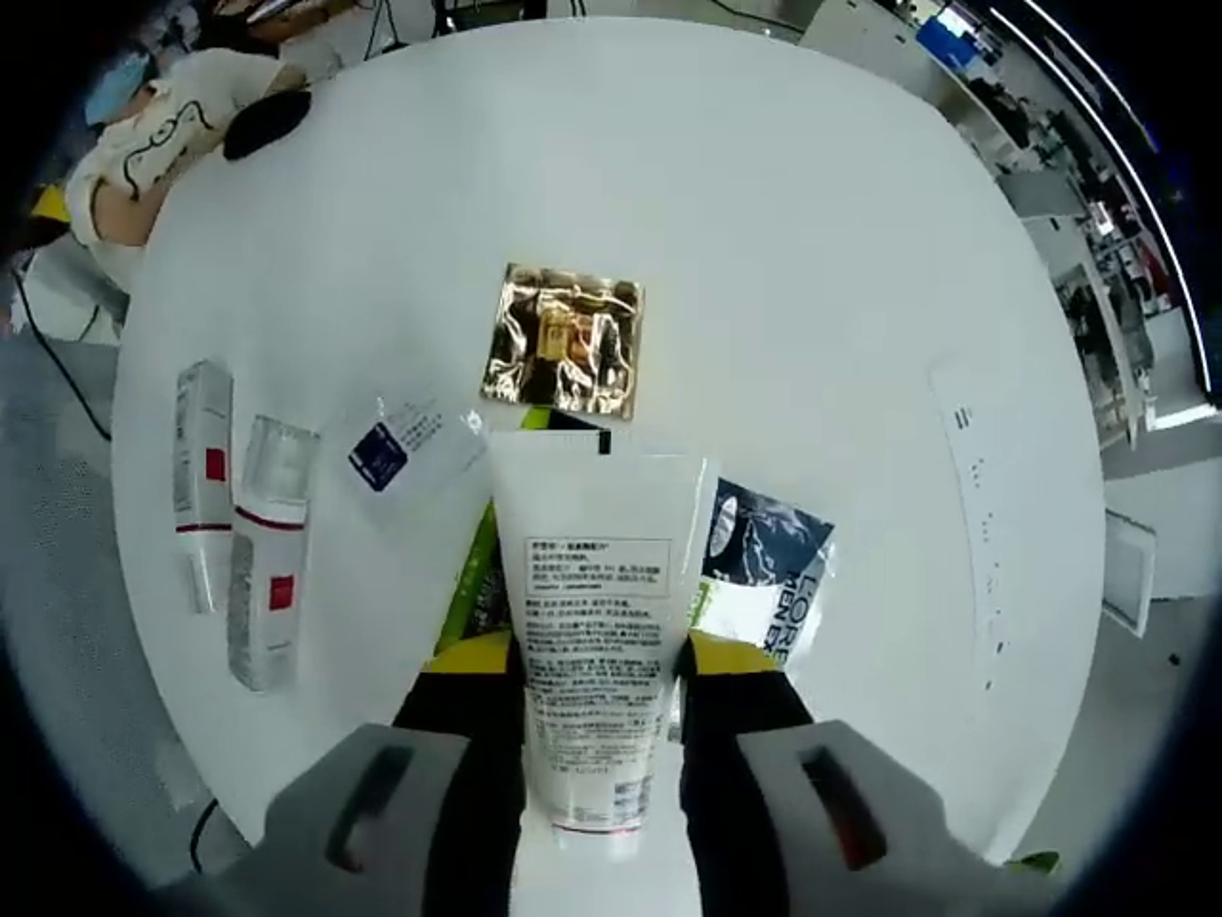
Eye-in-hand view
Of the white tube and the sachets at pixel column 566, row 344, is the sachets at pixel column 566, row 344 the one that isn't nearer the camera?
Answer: yes
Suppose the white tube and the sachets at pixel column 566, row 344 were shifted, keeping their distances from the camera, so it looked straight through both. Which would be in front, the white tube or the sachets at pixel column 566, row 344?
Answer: the white tube
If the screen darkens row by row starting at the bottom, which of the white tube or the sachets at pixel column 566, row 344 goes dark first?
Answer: the white tube
